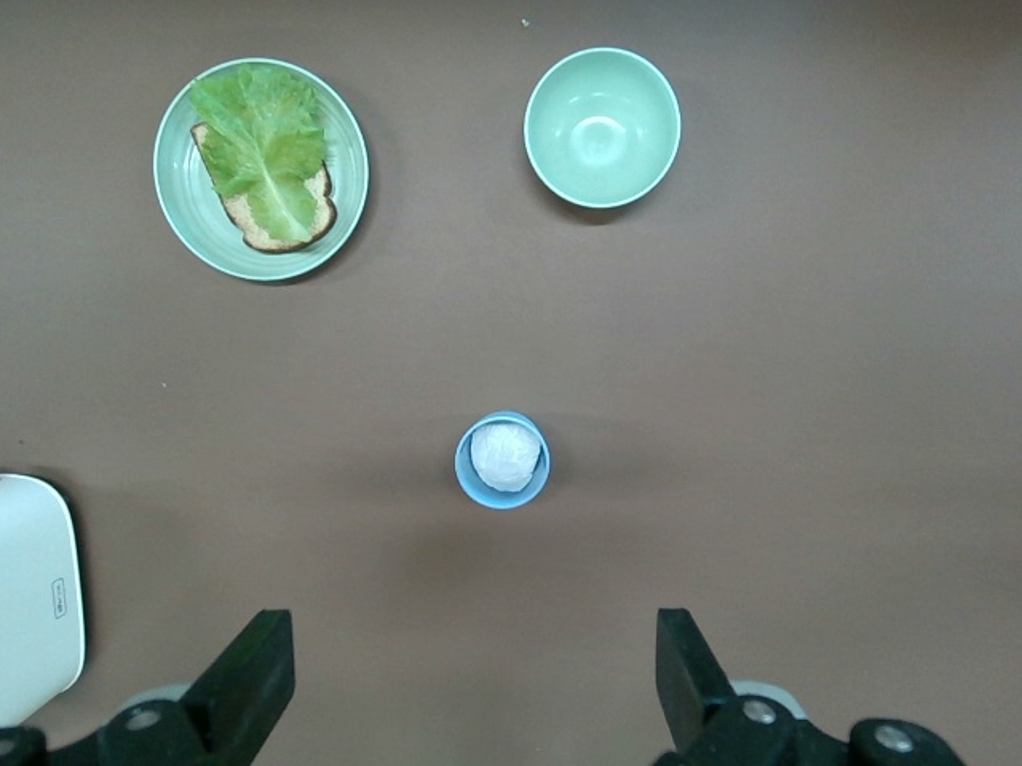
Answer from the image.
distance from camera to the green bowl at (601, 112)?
approximately 22.3 in
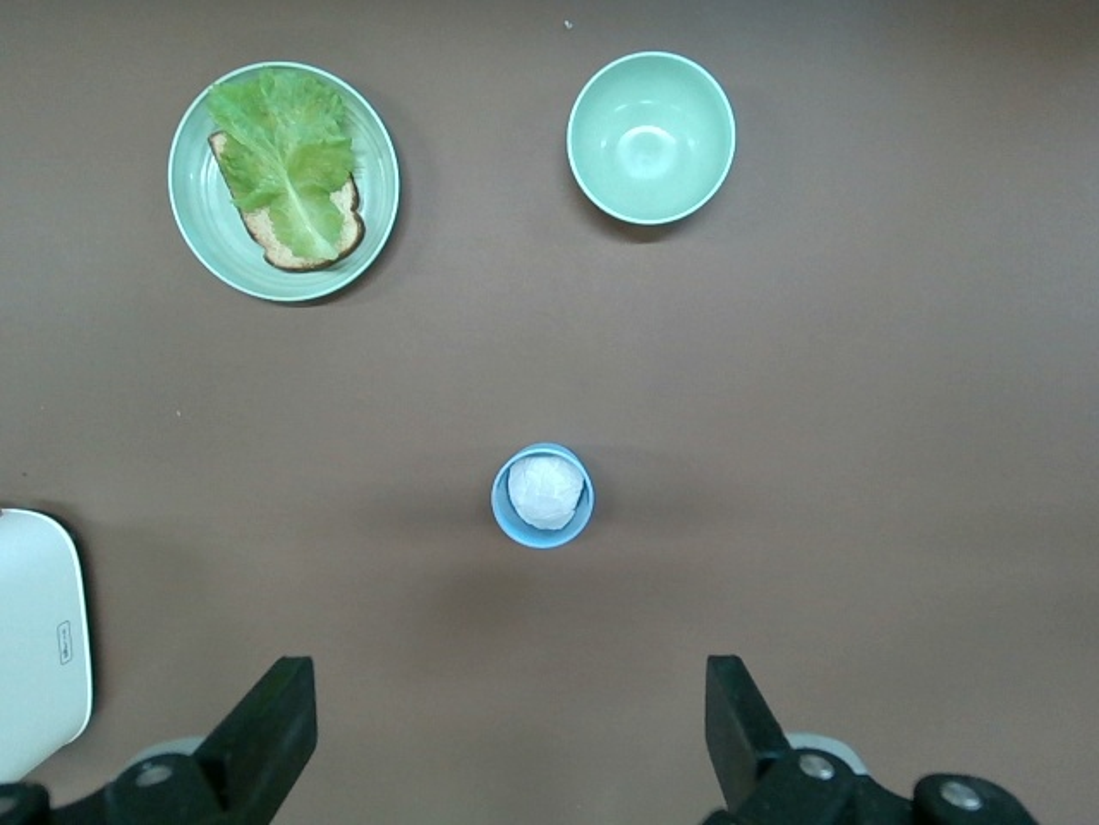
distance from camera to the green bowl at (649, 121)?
approximately 22.3 in
